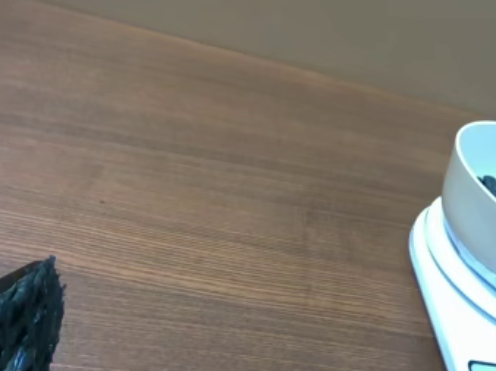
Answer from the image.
What's the approach-axis offset to the scale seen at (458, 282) from the fingertips?
(A) 802 mm (B) 168 mm (C) 367 mm (D) 77 mm
(B) 168 mm

The scale is on the left or the right of the end effector?
(A) left (B) right
(B) right

